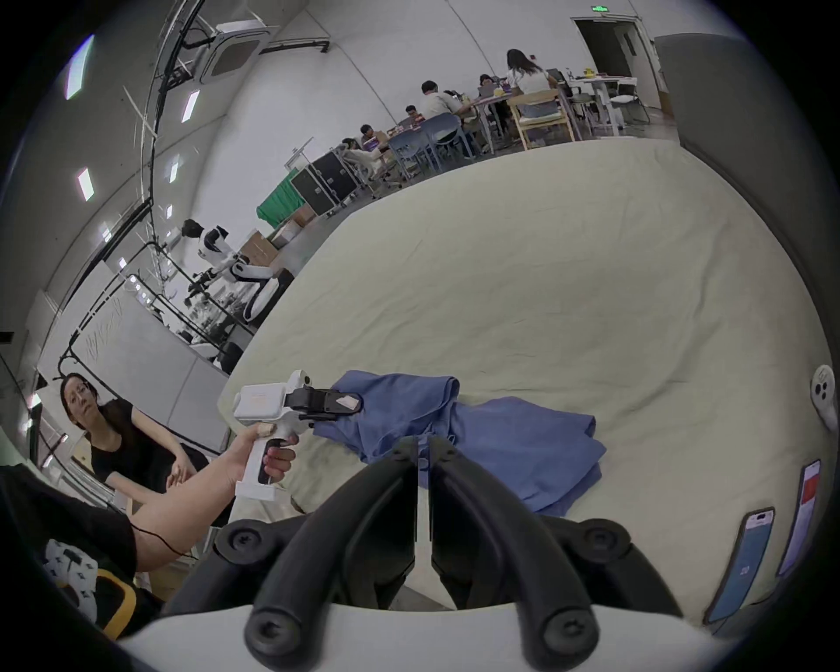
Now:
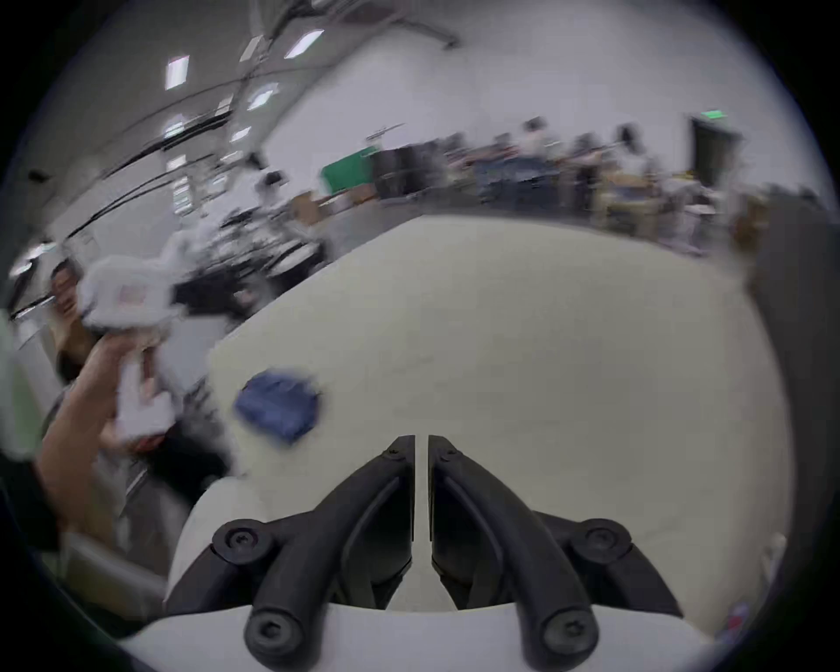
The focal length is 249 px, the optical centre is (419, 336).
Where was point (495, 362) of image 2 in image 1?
[432, 299]
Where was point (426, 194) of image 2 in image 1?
[362, 190]
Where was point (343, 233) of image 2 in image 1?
[301, 256]
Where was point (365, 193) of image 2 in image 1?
[307, 213]
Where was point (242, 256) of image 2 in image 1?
[221, 314]
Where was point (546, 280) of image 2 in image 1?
[467, 215]
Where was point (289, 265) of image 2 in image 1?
[260, 308]
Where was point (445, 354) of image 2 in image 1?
[390, 312]
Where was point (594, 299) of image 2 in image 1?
[514, 211]
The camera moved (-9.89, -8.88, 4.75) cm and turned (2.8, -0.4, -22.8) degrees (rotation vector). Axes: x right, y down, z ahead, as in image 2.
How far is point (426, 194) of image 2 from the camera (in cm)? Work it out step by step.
In image 1: (362, 190)
Lens distortion: too large to triangulate
Depth by eye ≈ 534.9 cm
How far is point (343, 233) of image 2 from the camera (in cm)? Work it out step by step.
In image 1: (301, 256)
Lens distortion: too large to triangulate
Depth by eye ≈ 401.6 cm
